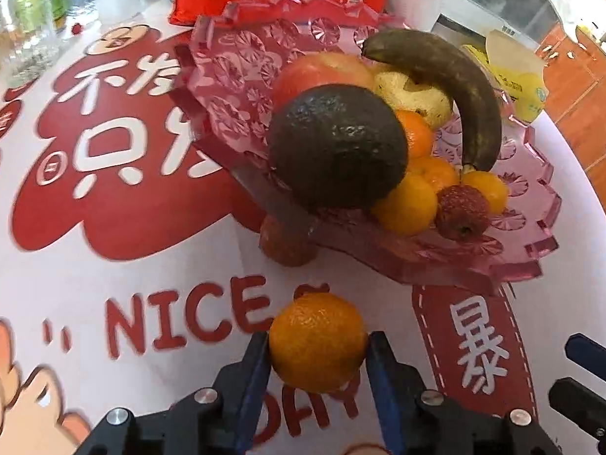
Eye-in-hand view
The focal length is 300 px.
For someone facing the camera, would it be right to tell them the dark red fruit at pixel 464,216 is on their right compared to the orange at pixel 317,335?

no

Approaching the dark banana at pixel 426,58 to sweep it apart from the orange at pixel 317,335: come at it from the left or right, in camera terms?

left

A rope from the camera is just long enough to reach the dark banana at pixel 426,58. Would it reach the orange at pixel 317,335 too?

yes

